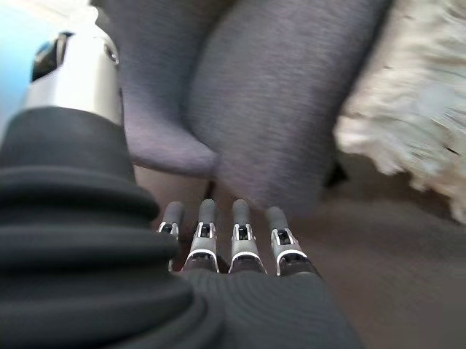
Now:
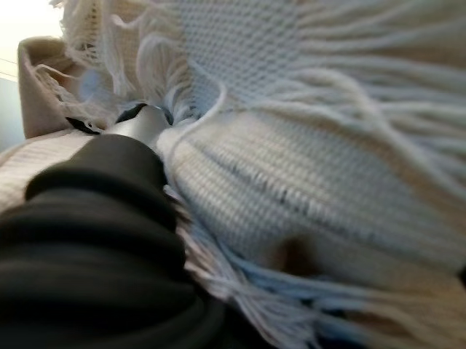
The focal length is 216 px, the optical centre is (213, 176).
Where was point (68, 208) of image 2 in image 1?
out of view
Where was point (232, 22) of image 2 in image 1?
out of view
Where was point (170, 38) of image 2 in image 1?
out of view
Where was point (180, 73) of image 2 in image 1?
out of view
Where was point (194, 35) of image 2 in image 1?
out of view
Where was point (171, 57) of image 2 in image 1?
out of view
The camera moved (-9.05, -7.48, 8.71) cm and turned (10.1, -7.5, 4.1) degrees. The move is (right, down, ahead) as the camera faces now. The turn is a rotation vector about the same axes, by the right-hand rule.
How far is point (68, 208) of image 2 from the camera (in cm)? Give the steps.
In image 1: out of view, so can't triangulate
Depth by eye ≈ 4.6 cm
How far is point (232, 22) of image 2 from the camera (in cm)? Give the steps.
In image 1: out of view, so can't triangulate
Depth by eye ≈ 6.5 cm
